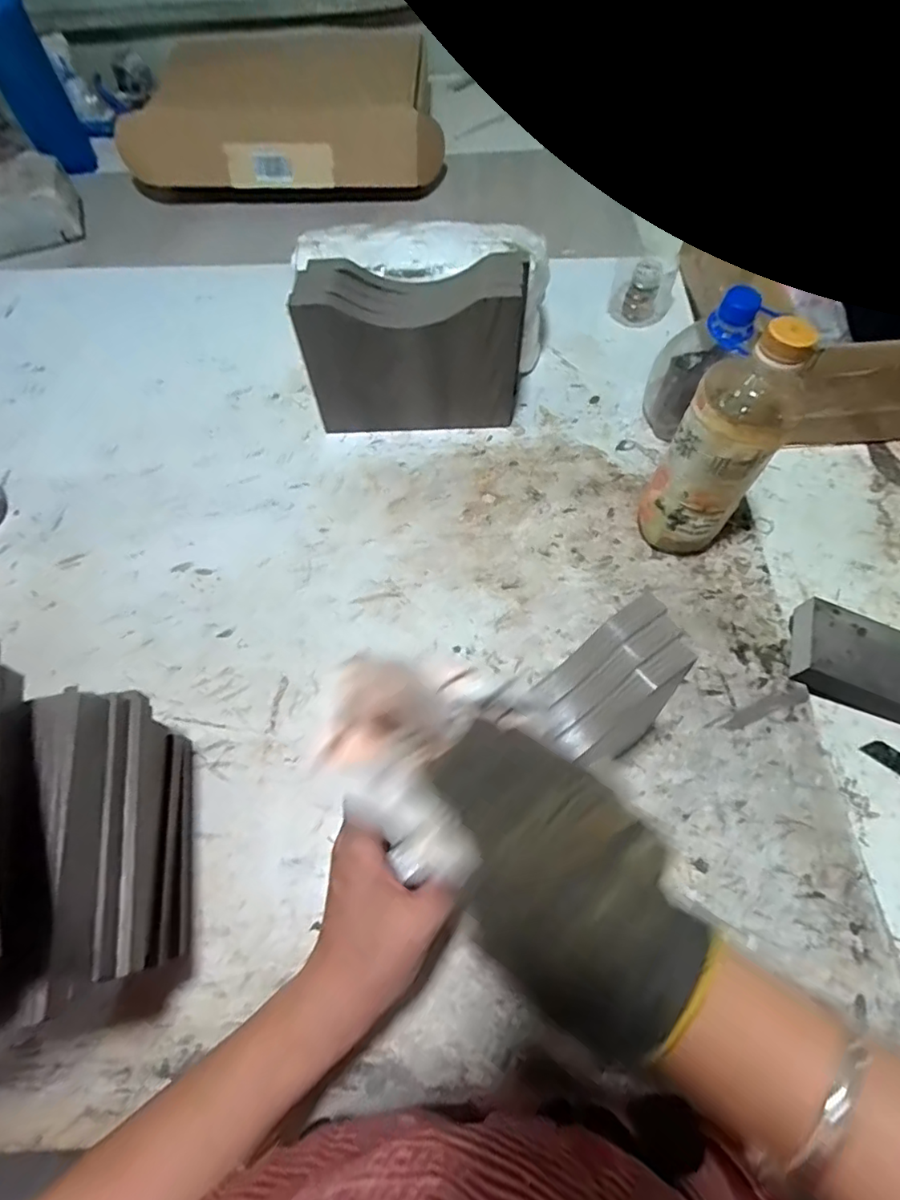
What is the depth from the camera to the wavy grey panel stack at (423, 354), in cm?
52.8
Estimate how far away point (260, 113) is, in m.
0.670
